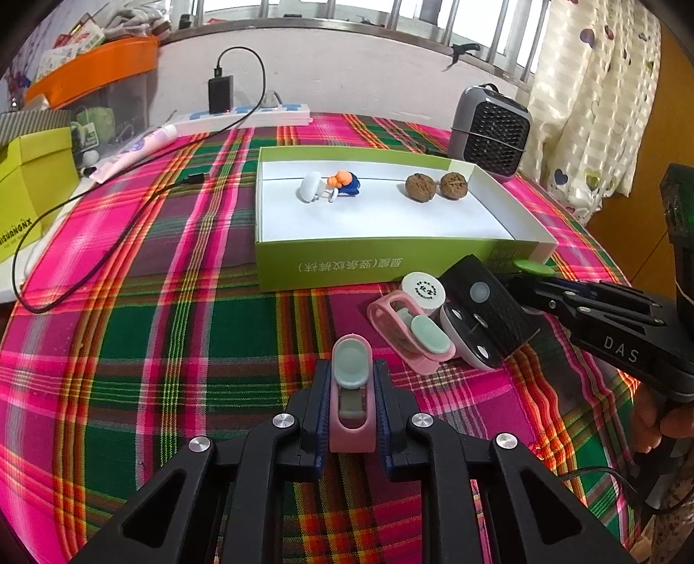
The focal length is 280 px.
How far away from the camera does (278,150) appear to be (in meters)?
0.226

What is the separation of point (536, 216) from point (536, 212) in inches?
0.74

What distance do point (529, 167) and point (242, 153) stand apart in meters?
0.777

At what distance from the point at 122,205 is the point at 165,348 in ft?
0.630

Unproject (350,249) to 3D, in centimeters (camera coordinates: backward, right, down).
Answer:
(-14.4, 0.2, -1.7)

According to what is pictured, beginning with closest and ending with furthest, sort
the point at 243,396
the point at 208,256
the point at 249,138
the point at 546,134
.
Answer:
the point at 243,396 → the point at 208,256 → the point at 249,138 → the point at 546,134

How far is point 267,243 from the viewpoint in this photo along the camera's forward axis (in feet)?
0.419

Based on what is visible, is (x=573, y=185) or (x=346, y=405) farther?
(x=573, y=185)

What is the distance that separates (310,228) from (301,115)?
29.9 centimetres

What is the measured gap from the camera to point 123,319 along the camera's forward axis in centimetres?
12.6

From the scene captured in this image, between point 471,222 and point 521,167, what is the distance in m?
0.653

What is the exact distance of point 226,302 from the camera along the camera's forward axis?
147mm

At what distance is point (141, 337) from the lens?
0.122 m

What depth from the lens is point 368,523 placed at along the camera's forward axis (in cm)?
8.0

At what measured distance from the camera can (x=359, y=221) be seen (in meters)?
0.215

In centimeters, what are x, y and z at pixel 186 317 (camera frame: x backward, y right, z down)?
(-13.6, -9.1, 1.9)

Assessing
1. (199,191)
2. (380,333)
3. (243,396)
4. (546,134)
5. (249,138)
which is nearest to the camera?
(243,396)

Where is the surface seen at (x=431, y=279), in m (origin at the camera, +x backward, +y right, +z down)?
(-0.156, 0.049, -0.002)

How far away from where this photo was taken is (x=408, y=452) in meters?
0.064

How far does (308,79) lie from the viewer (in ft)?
1.554

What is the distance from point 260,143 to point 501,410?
0.381 meters

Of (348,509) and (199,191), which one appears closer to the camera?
(348,509)

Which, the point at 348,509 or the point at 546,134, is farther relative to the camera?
the point at 546,134
